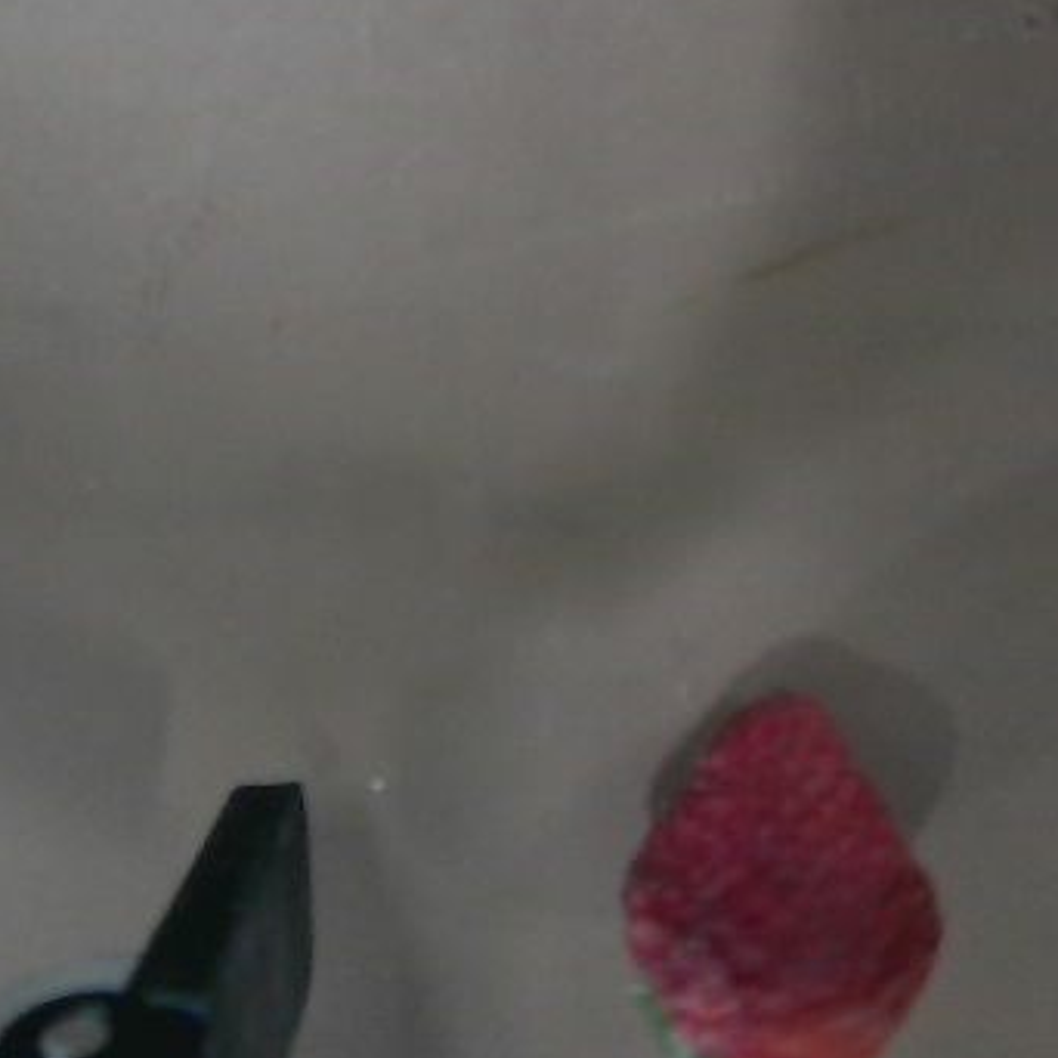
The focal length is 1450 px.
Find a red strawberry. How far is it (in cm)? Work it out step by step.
Location: (781, 904)
Edges: (651, 984), (902, 837)
Size in pixels = sqrt((902 - 651)**2 + (984 - 837)**2) = 291 px
Physical size ~ 3.2 cm
Depth = focal length * physical size / size in pixels = 1450 * 3.2 / 291 = 15.9 cm
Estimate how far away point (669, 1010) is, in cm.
15.3
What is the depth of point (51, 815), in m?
0.162
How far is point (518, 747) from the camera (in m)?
0.165
